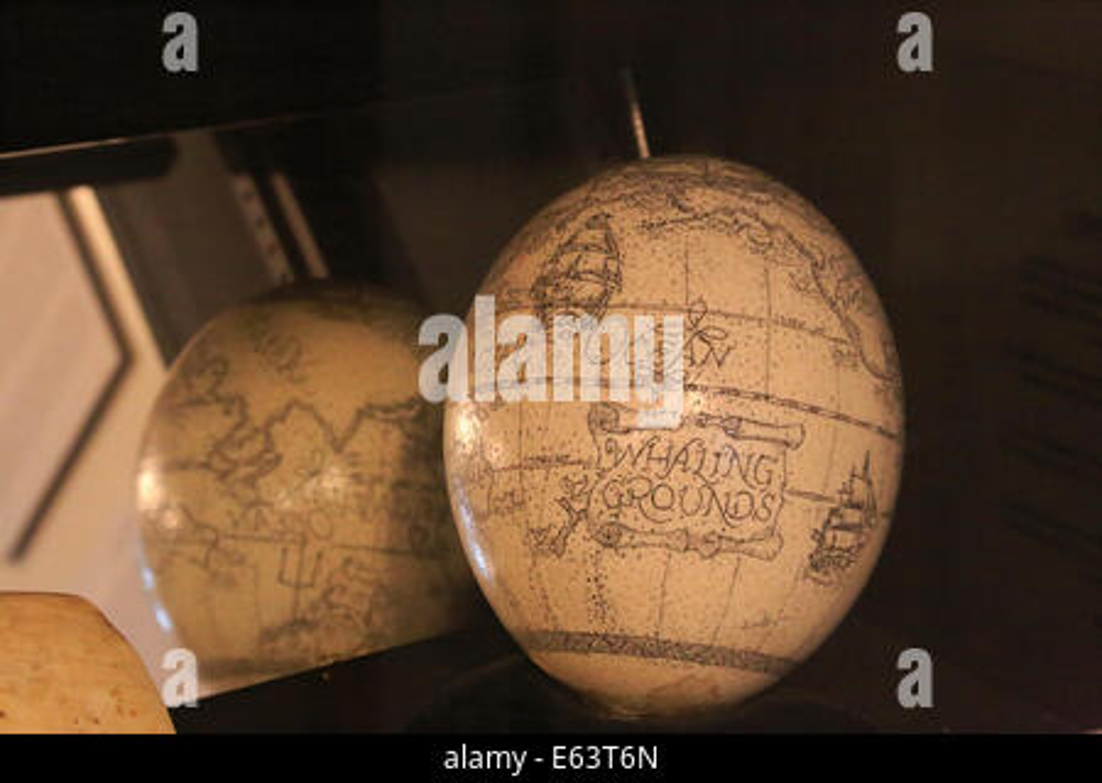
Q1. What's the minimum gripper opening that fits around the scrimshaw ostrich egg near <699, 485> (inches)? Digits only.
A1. 4.8

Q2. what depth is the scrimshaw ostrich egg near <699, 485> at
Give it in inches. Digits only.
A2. 26.3

